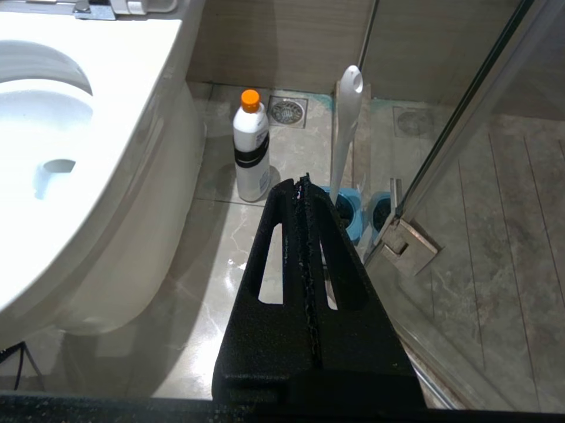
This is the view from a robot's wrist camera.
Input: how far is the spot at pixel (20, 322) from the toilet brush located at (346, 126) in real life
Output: 39.7 centimeters.
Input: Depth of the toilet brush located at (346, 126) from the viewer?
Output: 45.2 centimeters.
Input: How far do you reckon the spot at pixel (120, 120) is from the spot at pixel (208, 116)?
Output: 55.2 centimeters.
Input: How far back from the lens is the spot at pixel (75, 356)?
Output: 66.8 centimeters.
